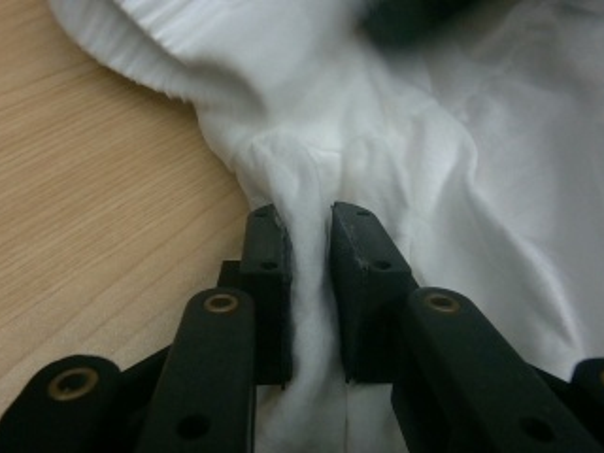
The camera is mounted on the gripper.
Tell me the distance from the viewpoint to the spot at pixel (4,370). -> ~9.8 cm
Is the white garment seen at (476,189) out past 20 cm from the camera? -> No
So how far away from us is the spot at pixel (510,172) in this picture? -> ~14.6 cm
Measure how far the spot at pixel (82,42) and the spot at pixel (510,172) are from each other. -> ~15.8 cm
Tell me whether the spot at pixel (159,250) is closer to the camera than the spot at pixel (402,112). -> Yes
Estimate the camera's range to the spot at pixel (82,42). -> ~14.0 cm
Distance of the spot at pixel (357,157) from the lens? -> ~12.9 cm
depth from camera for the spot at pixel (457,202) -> ~12.9 cm
